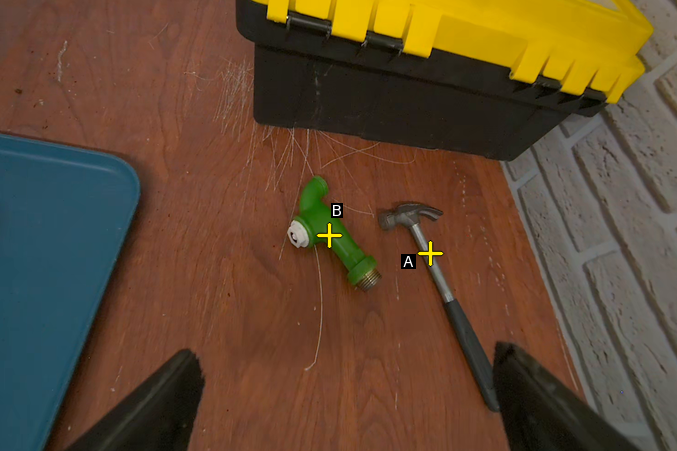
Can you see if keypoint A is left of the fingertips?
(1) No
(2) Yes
1
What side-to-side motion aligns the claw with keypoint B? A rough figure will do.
Left: 2 cm.
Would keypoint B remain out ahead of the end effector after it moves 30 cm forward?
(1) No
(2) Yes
1
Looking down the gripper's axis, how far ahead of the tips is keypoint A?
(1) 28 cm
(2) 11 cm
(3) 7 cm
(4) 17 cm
4
